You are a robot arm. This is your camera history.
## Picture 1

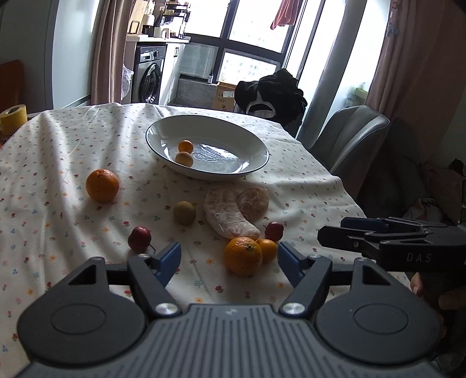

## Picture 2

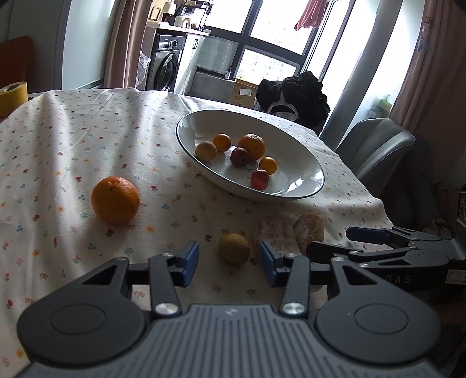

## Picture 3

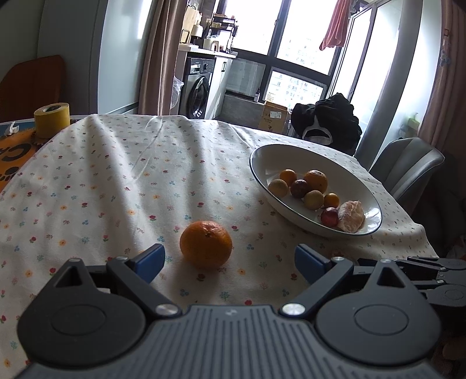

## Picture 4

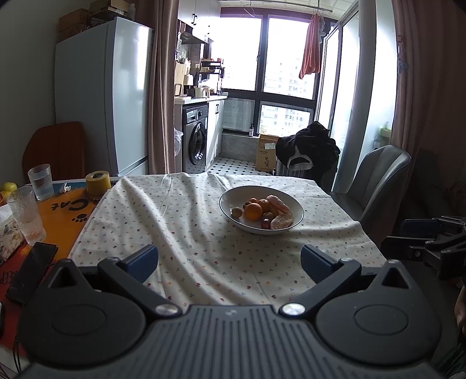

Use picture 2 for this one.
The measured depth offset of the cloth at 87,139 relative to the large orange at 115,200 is 0.09 m.
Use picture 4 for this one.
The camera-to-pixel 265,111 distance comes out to 2.91 m.
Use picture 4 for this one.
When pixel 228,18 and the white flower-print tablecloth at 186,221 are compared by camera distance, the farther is pixel 228,18.
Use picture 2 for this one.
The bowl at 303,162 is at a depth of 0.32 m.
